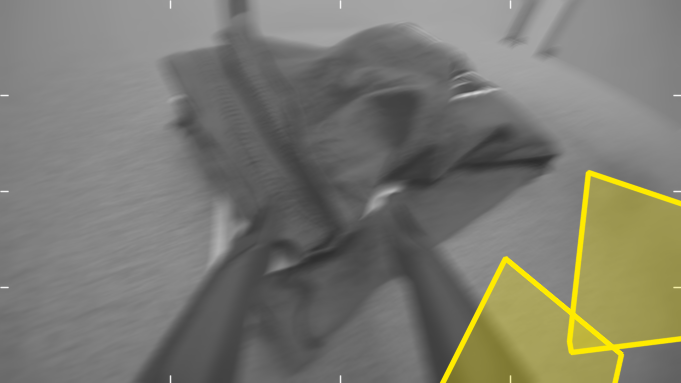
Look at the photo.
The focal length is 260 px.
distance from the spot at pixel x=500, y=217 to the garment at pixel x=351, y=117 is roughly 11 cm
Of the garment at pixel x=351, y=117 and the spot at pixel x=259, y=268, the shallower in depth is the spot at pixel x=259, y=268.
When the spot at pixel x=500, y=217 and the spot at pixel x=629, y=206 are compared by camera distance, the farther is the spot at pixel x=629, y=206.
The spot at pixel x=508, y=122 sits 15 cm from the camera.
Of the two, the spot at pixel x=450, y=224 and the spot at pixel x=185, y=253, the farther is the spot at pixel x=450, y=224.
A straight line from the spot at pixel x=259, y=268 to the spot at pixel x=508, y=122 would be 15 cm long.
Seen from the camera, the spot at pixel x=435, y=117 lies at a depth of 13 cm.
